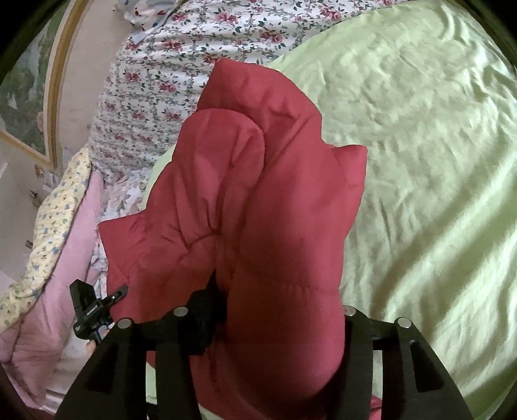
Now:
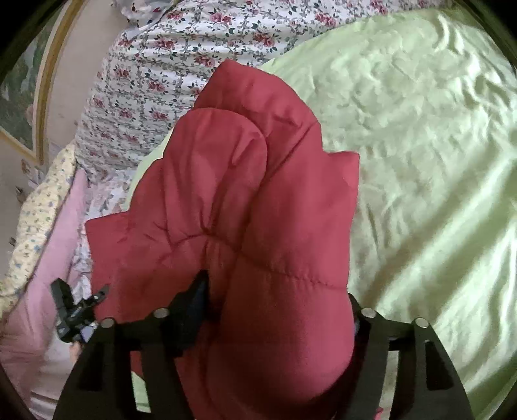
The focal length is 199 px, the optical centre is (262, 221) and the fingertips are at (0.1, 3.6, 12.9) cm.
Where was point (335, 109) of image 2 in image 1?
[346, 104]
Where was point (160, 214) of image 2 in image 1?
[173, 215]
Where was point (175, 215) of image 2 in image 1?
[187, 217]
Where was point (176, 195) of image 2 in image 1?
[185, 197]
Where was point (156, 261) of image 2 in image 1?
[174, 262]
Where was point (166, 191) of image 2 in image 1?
[176, 192]
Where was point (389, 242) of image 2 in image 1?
[402, 237]
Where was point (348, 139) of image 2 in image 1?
[360, 135]
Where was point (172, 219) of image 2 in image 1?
[184, 220]
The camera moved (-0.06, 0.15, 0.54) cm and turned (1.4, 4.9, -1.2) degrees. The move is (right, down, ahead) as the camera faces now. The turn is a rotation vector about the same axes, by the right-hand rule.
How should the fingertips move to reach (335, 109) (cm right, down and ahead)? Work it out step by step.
In image 1: (346, 104)
Lens distortion: too large to triangulate
Estimated depth ≈ 20.9 cm
Right of the camera ≈ 9.2 cm
Down from the camera ≈ -14.1 cm
Offset = (right, down, depth) - fingertips = (9.2, -14.1, 20.9) - (0.1, 3.6, 12.9) = (9.1, -17.7, 8.0) cm
Would closing now pinch that exact spot? no
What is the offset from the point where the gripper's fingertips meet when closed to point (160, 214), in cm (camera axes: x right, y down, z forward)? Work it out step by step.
In image 1: (173, 215)
Lens distortion: small
Without the rotation = (173, 215) rotated by (-1.4, -4.9, 1.2) degrees = (152, 218)
Disparity in x = 152 - 160 = -8 px, too small to triangulate
Estimated depth ≈ 14.4 cm
Right of the camera ≈ -8.1 cm
Down from the camera ≈ -0.6 cm
Offset = (right, down, depth) - fingertips = (-8.1, -0.6, 14.4) - (0.1, 3.6, 12.9) = (-8.2, -4.2, 1.5) cm
Would closing now pinch that exact spot? no
